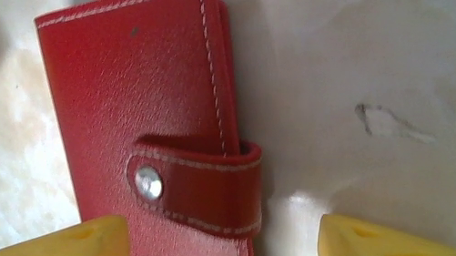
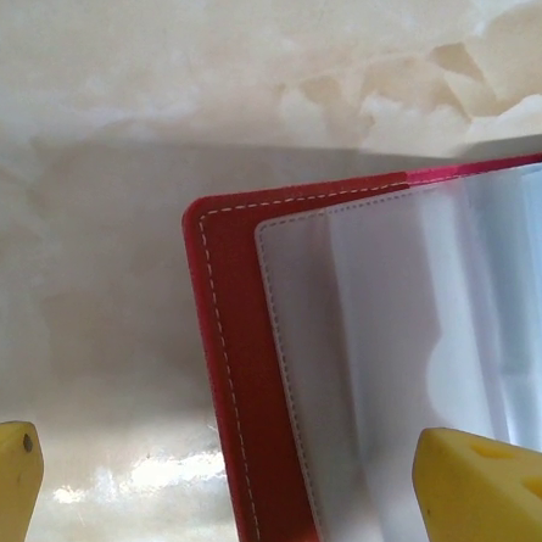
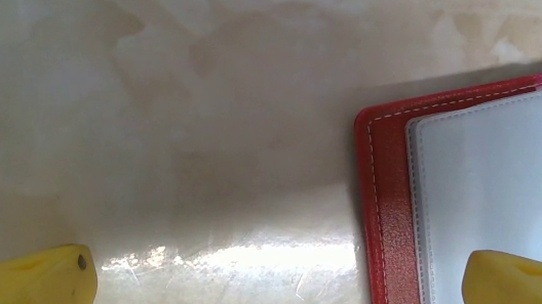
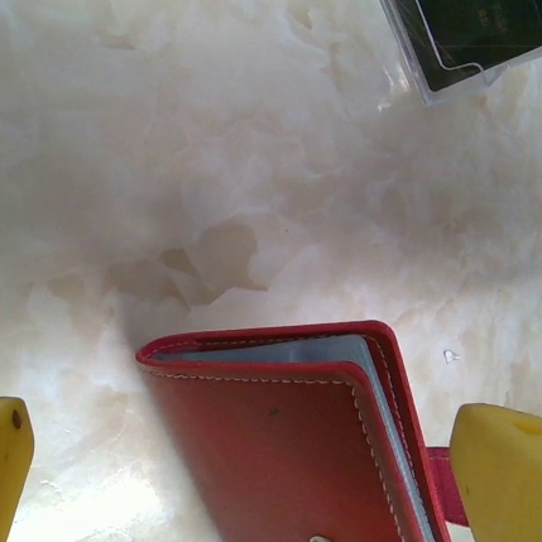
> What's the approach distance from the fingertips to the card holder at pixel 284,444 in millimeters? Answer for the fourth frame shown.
Approx. 16 mm
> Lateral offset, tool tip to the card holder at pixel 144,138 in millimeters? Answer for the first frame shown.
Left 23 mm
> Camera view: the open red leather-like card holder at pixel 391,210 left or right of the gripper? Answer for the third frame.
Right
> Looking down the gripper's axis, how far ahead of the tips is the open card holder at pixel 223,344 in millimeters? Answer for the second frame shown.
Approx. 30 mm
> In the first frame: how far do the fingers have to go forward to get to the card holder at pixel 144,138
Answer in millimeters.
Approx. 19 mm
